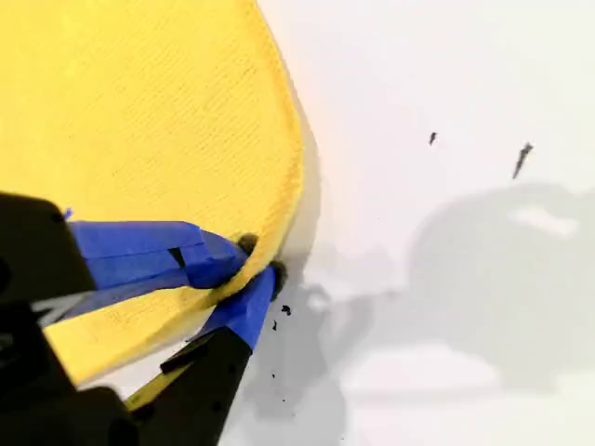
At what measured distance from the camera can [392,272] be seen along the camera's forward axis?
139 millimetres

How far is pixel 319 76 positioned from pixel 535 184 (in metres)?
0.077

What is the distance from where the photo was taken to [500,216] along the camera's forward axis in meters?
0.124

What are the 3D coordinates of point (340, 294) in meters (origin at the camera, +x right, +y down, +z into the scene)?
(0.014, 0.025, 0.148)

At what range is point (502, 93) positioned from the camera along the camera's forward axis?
4.78 inches

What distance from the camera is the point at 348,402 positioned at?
150 millimetres

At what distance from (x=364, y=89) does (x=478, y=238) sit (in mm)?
60

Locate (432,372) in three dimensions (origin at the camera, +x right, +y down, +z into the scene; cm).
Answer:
(4.2, 4.8, 13.6)

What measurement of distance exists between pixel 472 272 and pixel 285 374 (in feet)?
0.262

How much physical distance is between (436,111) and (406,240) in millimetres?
41

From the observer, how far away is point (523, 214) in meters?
0.121

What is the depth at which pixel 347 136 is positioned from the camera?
0.470 feet

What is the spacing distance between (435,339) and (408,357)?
1.1cm

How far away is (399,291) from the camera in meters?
0.139

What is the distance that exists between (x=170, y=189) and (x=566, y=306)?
5.33 inches

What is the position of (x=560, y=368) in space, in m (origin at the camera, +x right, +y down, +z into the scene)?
(0.073, 0.041, 0.119)

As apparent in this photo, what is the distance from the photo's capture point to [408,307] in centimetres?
13.8

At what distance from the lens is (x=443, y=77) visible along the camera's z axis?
129 millimetres
